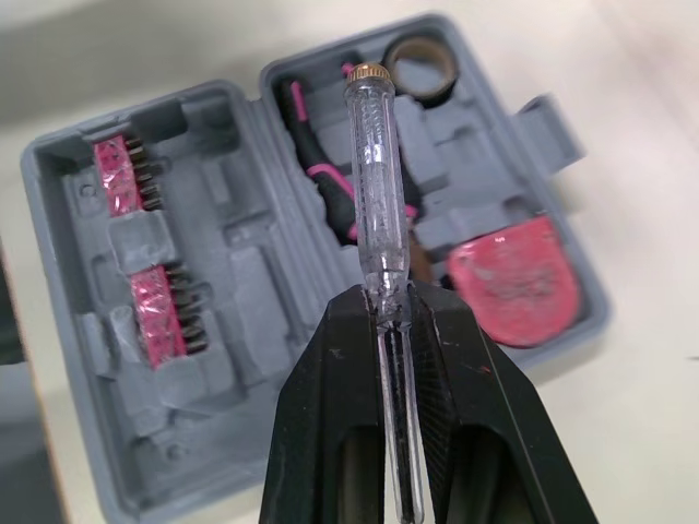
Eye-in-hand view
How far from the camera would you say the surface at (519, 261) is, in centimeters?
about 20.7 cm
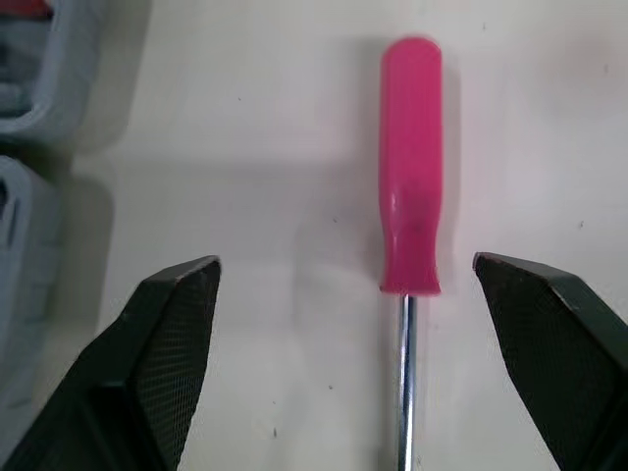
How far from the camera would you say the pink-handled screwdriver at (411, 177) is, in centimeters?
about 12.3 cm
